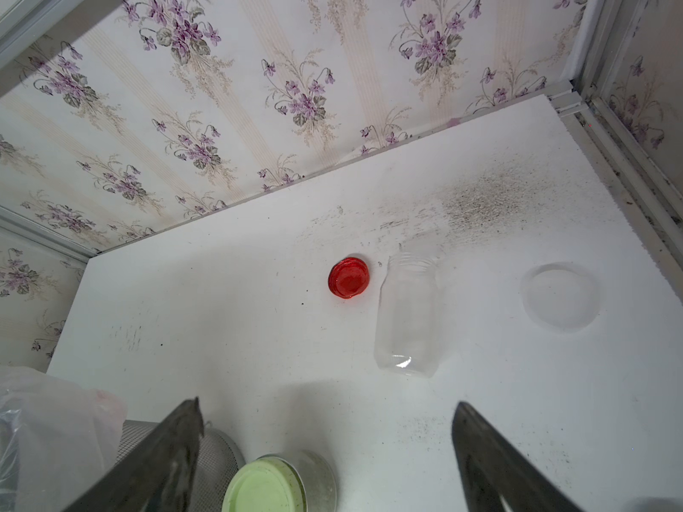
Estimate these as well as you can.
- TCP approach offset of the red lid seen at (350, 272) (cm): 32.5
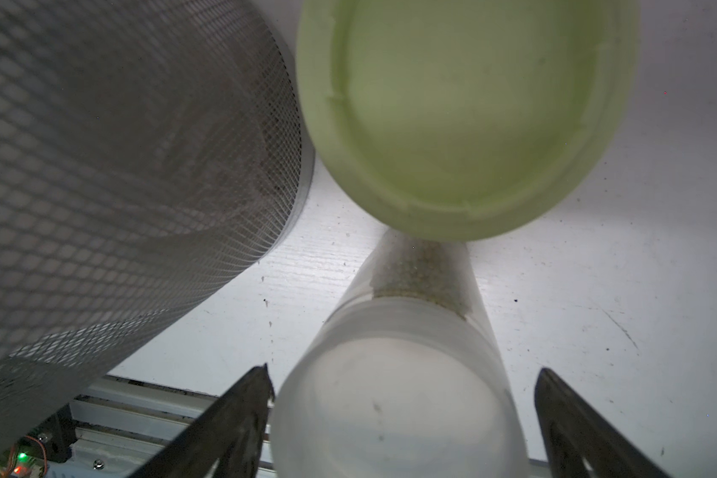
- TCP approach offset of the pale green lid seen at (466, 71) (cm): 2.0
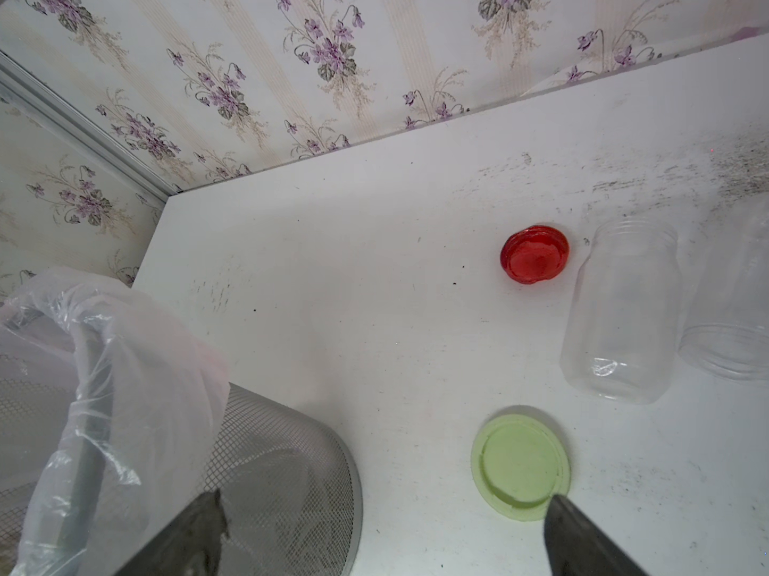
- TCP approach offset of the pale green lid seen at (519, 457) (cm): 16.4
